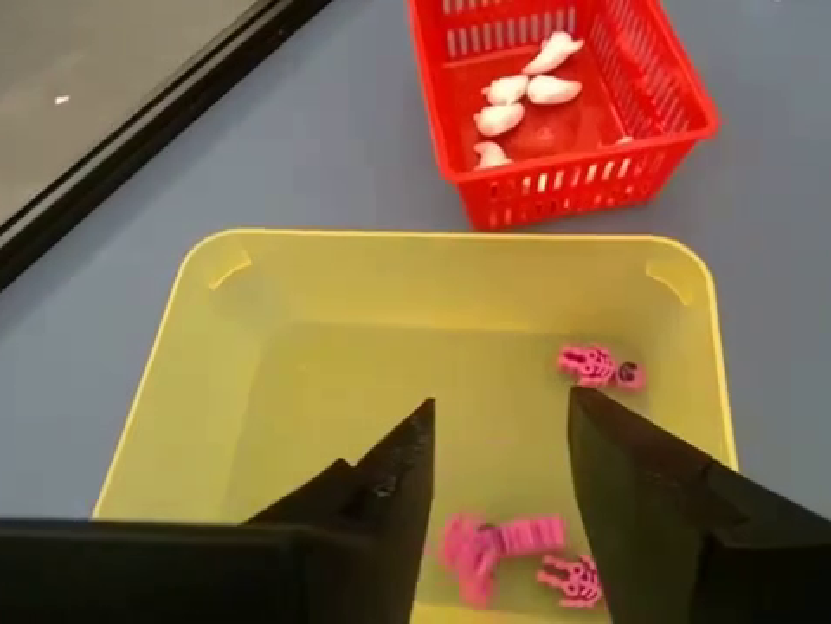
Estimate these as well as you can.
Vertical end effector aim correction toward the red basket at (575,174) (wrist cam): up
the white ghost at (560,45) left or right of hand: right
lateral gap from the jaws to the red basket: right: 0.048 meters
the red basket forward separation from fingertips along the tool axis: 0.147 meters
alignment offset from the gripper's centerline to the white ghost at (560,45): right: 0.058 meters, then up: 0.092 meters
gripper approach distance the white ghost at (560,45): 0.247 meters
